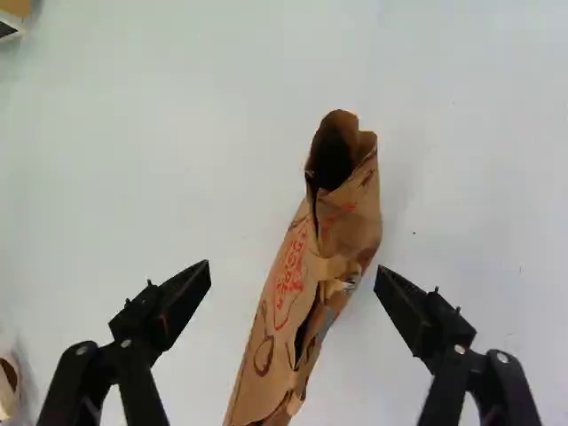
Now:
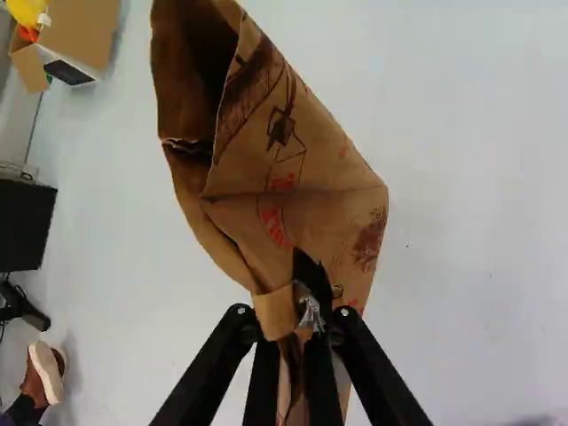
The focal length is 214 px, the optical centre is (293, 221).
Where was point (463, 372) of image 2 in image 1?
hidden
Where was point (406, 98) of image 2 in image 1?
[411, 32]
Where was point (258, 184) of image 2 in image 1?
moved
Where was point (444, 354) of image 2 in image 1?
hidden
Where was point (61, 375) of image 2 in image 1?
[14, 387]
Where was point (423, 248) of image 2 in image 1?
[430, 234]
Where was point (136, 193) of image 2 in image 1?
[68, 171]
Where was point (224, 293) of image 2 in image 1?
hidden
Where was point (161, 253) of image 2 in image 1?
[104, 245]
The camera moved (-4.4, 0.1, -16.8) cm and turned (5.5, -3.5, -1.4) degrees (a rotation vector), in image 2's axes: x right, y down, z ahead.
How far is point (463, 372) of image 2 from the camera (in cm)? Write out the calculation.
Same point in image 1: hidden, so can't triangulate
Depth ≈ 57.6 cm
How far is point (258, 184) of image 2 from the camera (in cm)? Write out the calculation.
Same point in image 1: it moved, so can't triangulate
Depth ≈ 14.5 cm
